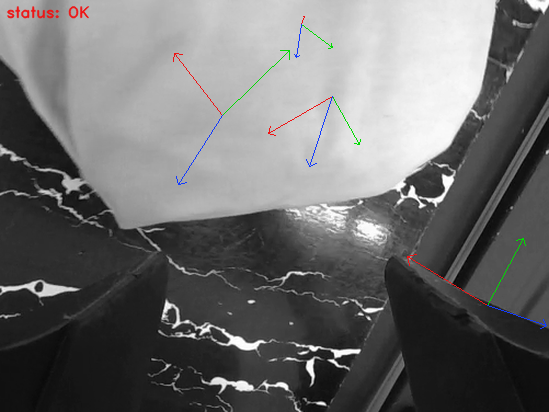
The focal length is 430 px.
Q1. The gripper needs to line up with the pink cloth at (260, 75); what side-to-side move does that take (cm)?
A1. left by 0.8 cm

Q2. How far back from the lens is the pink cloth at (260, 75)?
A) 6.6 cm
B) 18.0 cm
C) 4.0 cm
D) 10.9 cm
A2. B

